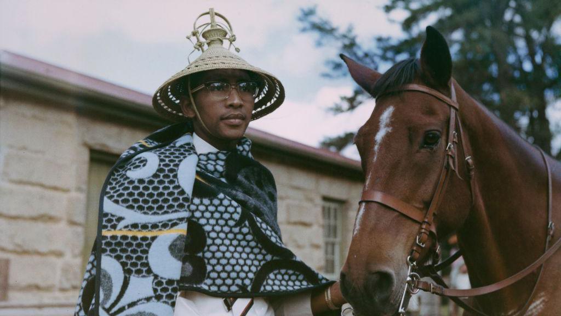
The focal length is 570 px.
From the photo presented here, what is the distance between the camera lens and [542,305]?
263cm

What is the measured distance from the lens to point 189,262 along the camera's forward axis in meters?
2.45

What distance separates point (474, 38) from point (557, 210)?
15.7 meters

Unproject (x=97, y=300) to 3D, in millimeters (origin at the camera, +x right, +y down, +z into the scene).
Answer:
(-724, 566, 2275)

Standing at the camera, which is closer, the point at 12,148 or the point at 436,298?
the point at 12,148

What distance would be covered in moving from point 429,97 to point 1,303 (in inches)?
167

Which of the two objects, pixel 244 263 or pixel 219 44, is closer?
pixel 244 263

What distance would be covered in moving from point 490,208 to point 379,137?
72cm

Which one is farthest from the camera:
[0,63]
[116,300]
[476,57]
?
[476,57]

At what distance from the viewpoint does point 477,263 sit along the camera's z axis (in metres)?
2.77

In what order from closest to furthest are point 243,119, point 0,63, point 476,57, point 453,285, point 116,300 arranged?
point 116,300, point 243,119, point 0,63, point 453,285, point 476,57

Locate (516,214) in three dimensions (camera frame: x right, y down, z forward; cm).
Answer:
(113, 27, 273)

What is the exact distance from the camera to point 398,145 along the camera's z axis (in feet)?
7.83

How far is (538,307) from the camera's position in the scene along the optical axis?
263cm

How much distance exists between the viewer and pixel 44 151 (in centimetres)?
558

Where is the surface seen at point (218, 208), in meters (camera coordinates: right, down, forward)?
(-0.27, 0.22, 2.53)

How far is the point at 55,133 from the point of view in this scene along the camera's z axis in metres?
5.71

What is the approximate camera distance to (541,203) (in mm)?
2797

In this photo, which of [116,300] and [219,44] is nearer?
[116,300]

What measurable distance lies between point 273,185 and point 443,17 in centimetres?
1685

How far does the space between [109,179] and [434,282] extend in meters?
1.55

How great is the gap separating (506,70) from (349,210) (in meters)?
10.4

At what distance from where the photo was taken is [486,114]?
9.27 feet
